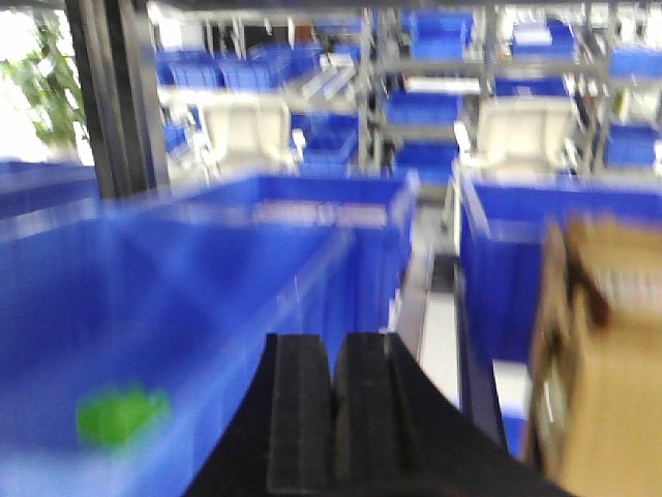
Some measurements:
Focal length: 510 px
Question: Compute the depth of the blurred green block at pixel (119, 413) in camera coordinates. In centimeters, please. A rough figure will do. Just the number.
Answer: 43

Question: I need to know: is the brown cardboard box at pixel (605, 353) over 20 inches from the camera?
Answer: no

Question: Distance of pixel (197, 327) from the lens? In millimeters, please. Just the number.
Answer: 610

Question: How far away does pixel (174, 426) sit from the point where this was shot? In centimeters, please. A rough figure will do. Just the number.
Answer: 20

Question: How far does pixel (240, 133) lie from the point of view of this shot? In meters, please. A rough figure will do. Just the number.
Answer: 2.03

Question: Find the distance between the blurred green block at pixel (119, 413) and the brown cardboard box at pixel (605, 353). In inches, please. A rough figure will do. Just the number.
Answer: 15

